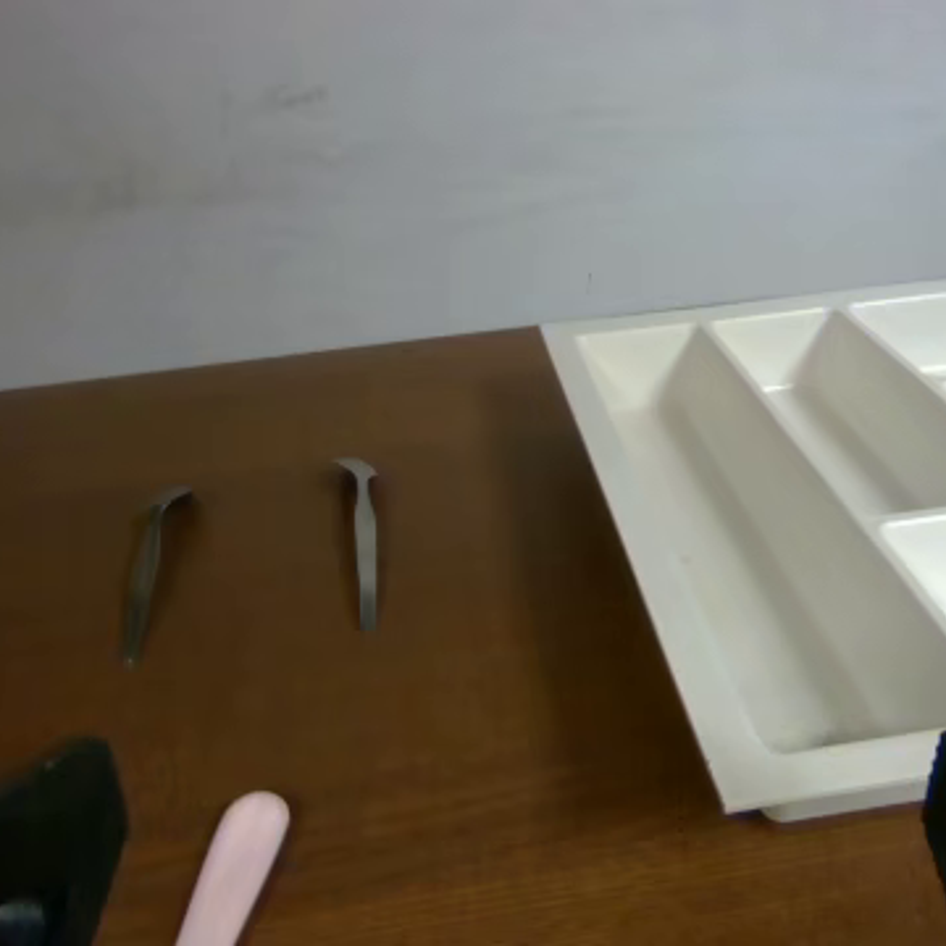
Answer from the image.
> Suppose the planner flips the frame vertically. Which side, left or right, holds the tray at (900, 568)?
right
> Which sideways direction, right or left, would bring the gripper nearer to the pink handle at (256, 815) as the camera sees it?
left
